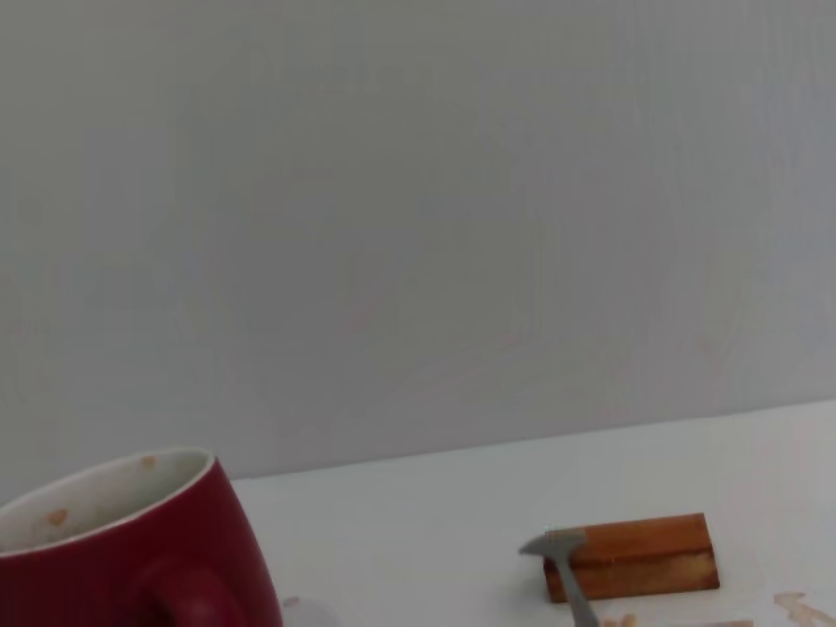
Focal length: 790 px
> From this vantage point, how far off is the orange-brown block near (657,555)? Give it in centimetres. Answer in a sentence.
Relative to the camera, the orange-brown block near (657,555) sits at a depth of 28.6 centimetres.
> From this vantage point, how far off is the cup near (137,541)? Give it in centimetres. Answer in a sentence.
Relative to the camera, the cup near (137,541) sits at a depth of 23.4 centimetres.
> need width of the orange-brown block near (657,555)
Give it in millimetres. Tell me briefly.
The orange-brown block near (657,555) measures 28 millimetres across.
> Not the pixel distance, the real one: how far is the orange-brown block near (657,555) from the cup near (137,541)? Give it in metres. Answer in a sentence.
In the real scene, the orange-brown block near (657,555) and the cup near (137,541) are separated by 0.176 metres, point to point.
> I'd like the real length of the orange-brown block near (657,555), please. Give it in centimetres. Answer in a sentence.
The overall length of the orange-brown block near (657,555) works out to 5.0 centimetres.
